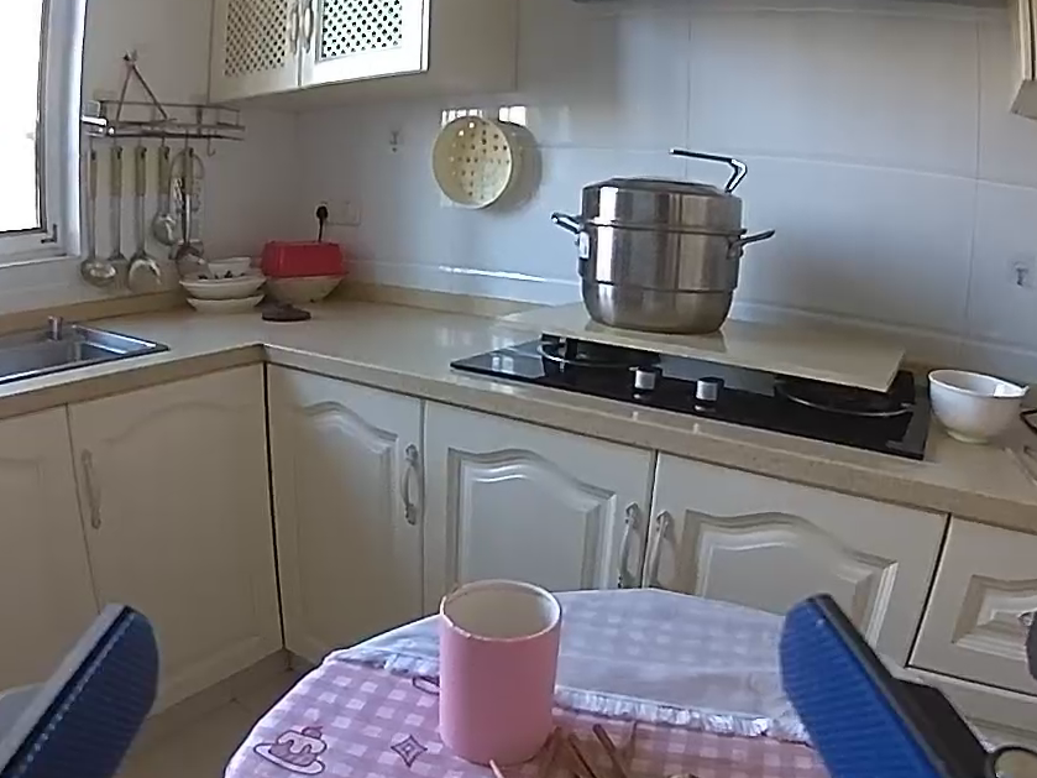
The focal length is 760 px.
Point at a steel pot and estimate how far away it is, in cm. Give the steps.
Position in the image: (655, 244)
Endpoints: (581, 286), (740, 221)
Size in the image = √((740 - 581)² + (286 - 221)²) = 172 px
Physical size ≈ 28.9 cm
Distance = focal length × physical size / size in the image = 760 × 28.9 / 172 = 127.7 cm
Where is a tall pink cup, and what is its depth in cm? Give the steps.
Position in the image: (483, 668)
Endpoints: (441, 672), (556, 673)
Size in the image = √((556 - 441)² + (673 - 672)²) = 115 px
Physical size ≈ 7.6 cm
Distance = focal length × physical size / size in the image = 760 × 7.6 / 115 = 50.2 cm
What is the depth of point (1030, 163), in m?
1.05
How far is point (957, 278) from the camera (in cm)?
118.5
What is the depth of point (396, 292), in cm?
199.8
